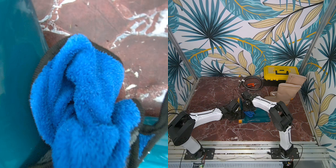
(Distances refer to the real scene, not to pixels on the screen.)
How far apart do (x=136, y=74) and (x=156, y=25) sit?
0.047m

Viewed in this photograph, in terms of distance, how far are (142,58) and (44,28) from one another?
11.6 centimetres

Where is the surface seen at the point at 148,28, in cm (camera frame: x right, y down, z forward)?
(6.4, -5.2, 9.7)

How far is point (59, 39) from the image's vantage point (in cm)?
10.9

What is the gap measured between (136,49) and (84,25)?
0.061m

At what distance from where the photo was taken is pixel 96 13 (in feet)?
0.327

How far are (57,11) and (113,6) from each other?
0.199 feet

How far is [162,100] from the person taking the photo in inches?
4.29

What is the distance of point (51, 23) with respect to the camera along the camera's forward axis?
107mm

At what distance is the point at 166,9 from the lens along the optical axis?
0.092 meters

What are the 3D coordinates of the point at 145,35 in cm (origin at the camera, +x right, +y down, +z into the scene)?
(6.3, -4.6, 9.8)

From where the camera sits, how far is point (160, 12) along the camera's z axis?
0.093m

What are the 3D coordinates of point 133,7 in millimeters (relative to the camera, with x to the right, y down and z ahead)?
(49, -71, 95)

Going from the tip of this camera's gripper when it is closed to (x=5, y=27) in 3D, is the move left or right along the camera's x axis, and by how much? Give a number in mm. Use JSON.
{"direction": "left", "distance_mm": 42}

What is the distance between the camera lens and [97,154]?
1.99 inches

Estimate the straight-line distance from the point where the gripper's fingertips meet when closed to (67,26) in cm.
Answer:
11.2

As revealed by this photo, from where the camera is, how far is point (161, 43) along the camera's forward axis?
0.098 m

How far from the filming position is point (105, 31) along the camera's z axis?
10.2 centimetres

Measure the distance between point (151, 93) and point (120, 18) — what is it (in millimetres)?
82

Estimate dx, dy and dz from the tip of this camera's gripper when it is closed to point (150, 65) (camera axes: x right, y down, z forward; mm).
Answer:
(74, -67, 8)
